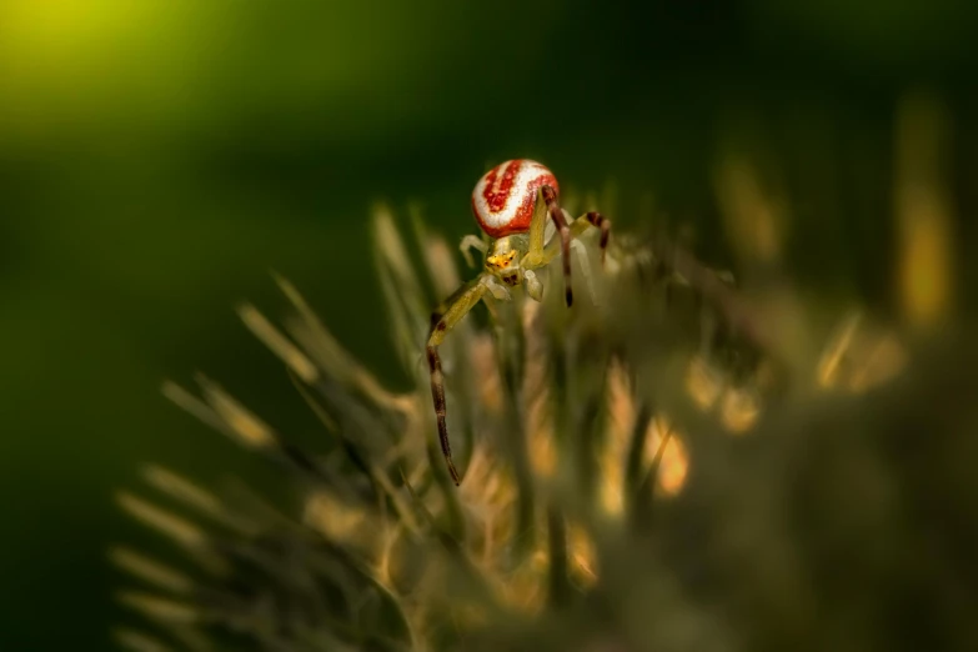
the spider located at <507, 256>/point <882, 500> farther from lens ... The spider located at <507, 256>.
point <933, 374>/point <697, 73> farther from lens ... Point <697, 73>.
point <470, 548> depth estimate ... 0.09 m.
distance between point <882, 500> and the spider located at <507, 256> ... 0.03 m.
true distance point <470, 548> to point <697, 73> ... 0.04 m.
